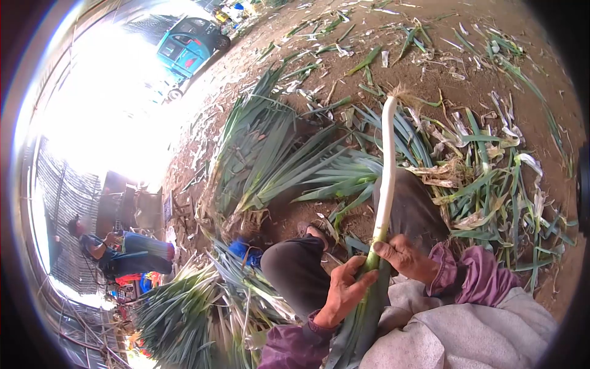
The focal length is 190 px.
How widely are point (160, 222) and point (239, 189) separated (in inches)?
90.69

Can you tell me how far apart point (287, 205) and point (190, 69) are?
4.691 m

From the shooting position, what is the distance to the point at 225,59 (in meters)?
2.941

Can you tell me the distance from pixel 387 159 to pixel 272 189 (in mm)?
774

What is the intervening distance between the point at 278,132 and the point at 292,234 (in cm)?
56.4

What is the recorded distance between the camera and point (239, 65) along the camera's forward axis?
7.626 feet

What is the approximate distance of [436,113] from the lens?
722 mm

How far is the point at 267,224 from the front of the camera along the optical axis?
106.1 cm

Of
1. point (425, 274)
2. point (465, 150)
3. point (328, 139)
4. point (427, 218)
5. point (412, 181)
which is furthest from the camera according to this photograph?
point (328, 139)

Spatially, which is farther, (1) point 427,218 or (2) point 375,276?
(1) point 427,218

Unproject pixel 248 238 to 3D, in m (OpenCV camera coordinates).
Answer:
(-0.323, 0.279, 1.039)

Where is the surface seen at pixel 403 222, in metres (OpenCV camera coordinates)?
(0.218, 0.069, 0.368)

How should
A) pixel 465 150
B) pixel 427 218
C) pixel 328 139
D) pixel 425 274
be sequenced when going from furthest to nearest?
pixel 328 139 → pixel 465 150 → pixel 427 218 → pixel 425 274

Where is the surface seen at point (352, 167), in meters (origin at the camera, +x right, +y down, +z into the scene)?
(0.218, -0.103, 0.831)

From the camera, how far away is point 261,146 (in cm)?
104.1

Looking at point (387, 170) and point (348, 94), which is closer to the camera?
point (387, 170)

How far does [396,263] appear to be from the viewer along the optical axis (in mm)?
258

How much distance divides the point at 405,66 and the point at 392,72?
105 mm

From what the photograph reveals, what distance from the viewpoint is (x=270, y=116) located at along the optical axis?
1015 mm

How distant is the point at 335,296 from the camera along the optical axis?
273 millimetres

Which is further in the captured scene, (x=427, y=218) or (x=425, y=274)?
(x=427, y=218)

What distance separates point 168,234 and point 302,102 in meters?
2.130

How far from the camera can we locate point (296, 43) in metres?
1.622
